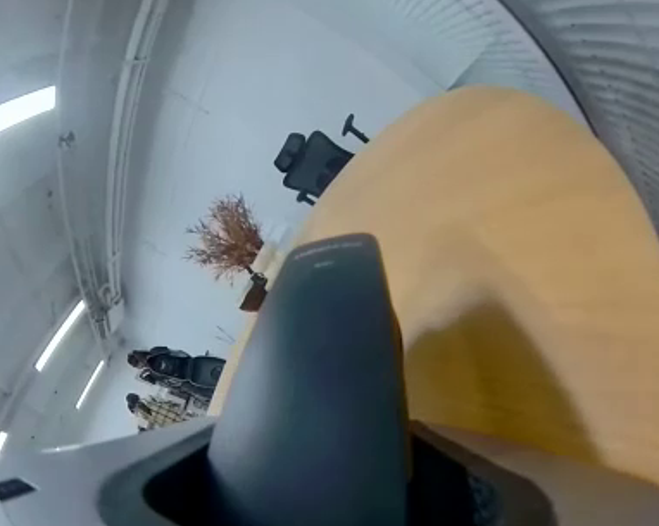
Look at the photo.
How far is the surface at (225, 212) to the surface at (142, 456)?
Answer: 610 millimetres
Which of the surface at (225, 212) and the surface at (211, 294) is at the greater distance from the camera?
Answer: the surface at (211, 294)
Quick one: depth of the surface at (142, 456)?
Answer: 56 millimetres
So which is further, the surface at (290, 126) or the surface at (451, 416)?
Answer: the surface at (290, 126)
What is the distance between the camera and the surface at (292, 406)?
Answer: 85 millimetres
